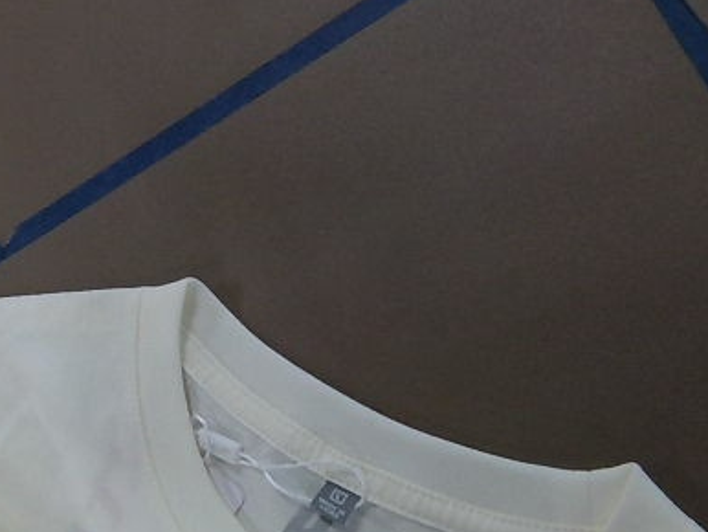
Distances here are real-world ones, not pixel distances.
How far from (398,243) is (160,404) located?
0.338 ft

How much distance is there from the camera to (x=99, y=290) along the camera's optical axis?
32.2 centimetres

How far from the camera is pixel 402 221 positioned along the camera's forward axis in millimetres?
300

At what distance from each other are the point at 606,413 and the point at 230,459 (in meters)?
0.128

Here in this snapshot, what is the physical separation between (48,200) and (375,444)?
171 millimetres

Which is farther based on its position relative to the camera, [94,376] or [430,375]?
[94,376]

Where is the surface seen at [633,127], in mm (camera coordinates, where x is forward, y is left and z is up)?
(281, -91, 45)

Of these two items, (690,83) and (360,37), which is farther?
(360,37)

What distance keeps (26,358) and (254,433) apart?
0.097 metres

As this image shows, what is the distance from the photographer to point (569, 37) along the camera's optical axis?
0.292 metres

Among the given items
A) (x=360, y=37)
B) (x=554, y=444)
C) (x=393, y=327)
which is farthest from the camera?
(x=360, y=37)

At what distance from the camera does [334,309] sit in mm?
303

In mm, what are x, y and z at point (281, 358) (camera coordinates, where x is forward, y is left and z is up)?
(299, 26, -33)

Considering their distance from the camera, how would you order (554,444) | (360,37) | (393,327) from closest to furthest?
1. (554,444)
2. (393,327)
3. (360,37)

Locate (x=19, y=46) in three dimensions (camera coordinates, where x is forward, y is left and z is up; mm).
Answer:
(364, 143, 94)

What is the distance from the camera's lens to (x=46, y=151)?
35.2 cm

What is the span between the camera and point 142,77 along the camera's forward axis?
342mm

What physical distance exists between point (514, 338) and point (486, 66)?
0.311 ft

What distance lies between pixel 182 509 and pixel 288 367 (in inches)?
2.49

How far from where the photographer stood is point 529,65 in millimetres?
295

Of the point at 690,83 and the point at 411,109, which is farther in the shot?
the point at 411,109

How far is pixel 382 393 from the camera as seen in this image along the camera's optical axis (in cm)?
29.3

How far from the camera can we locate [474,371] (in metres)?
0.284
